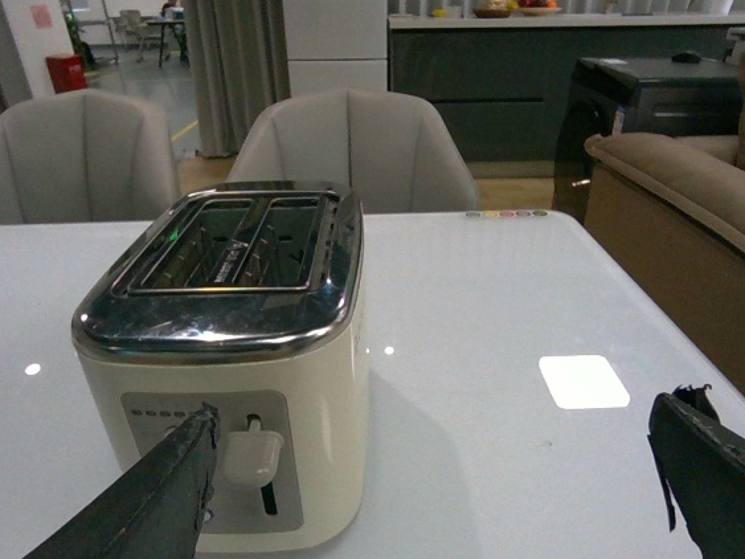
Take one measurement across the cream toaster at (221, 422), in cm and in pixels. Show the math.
True size ≈ 27.2 cm
Opposite edges: (214, 187), (226, 553)
Size in the image = √((226 − 214)² + (553 − 187)²) = 366 px
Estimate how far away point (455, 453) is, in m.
0.438
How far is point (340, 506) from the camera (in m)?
0.336
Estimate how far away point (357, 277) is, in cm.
31.7
